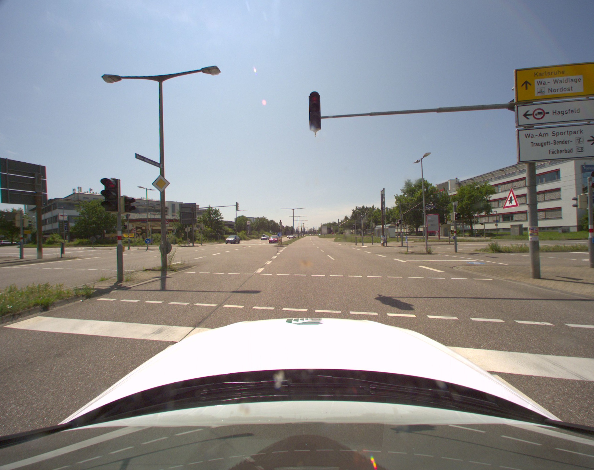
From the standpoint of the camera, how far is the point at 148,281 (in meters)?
7.64

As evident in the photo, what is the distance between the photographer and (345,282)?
704cm

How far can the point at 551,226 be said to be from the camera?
38930 millimetres

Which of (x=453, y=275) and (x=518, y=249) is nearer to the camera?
(x=453, y=275)

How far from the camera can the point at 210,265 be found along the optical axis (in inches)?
462

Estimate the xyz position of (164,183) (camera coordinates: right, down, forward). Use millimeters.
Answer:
(-6265, -2263, 10167)

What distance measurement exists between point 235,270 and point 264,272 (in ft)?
4.52

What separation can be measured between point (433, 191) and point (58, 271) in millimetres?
66848

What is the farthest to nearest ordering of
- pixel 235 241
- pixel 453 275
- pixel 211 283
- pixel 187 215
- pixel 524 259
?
1. pixel 235 241
2. pixel 187 215
3. pixel 524 259
4. pixel 453 275
5. pixel 211 283

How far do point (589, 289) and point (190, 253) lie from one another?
22.6 metres

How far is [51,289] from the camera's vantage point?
5728 mm

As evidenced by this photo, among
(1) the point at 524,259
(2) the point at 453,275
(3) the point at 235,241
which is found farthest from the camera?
(3) the point at 235,241

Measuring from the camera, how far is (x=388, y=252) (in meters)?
18.4

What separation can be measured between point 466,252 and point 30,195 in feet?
103

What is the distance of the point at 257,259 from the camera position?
14.4 meters

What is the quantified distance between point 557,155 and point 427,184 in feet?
187

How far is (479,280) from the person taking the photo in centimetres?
714

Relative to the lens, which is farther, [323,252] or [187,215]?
[187,215]

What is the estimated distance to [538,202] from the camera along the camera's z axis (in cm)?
4063

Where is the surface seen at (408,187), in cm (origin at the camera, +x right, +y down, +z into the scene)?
(2943, -1254, 6119)

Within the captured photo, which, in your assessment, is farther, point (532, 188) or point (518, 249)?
point (532, 188)

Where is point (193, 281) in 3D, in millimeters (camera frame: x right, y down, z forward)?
(-3703, 1609, 7662)

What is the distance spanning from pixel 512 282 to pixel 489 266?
344 cm
